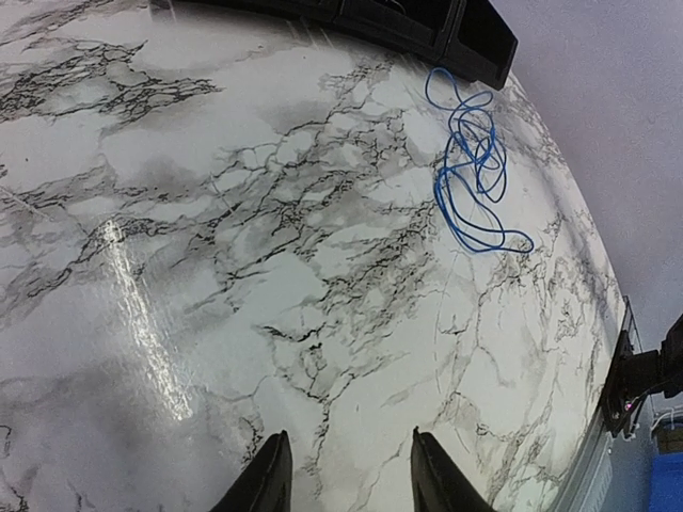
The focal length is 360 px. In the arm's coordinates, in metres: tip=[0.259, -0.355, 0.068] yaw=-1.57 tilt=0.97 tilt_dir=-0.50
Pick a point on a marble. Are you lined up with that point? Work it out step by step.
Marble: at (233, 266)
Spot straight below the gripper: (271, 433)
Offset right in the picture ≈ -0.022 m
Offset up in the picture ≈ 0.072 m
Picture right, in the arm's axes = (cos(yaw), sin(yaw)) = (cos(-1.57), sin(-1.57)) = (0.001, -1.000)
Picture up, in the arm's axes = (-sin(yaw), cos(yaw)) = (1.000, 0.001)
Move = offset right · picture right + offset up · picture up = -0.022 · (0.001, -1.000) + 0.072 · (1.000, 0.001) = (0.072, 0.022) m
Goal = tip + move = (0.259, -0.355) + (0.072, 0.022) = (0.331, -0.333) m
Distance to move = √(0.072² + 0.022²) = 0.075 m
Lined up (within 0.02 m)? 0.075 ≥ 0.02, so no
